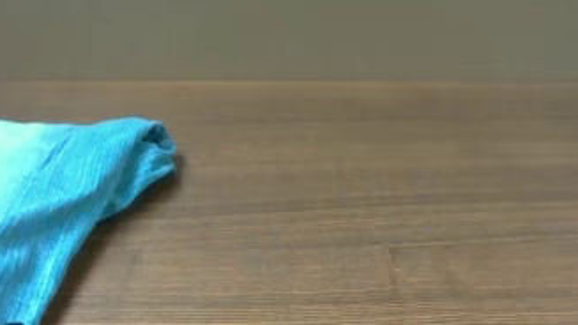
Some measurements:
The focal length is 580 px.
For the log: distance between the spot at pixel (446, 251) and the spot at pixel (126, 39)? I need it in centimetres. Tell me briefly.
Answer:
It comes to 38.9 centimeters.
Which is nearest the camera out of the spot at pixel (340, 249) and the spot at pixel (126, 39)? Tell me briefly.
Answer:
Pretty sure it's the spot at pixel (340, 249).
Quick one: depth of the spot at pixel (163, 313)? I need it in centimetres. Tell me briefly.
Answer:
I'd say 33.3 centimeters.
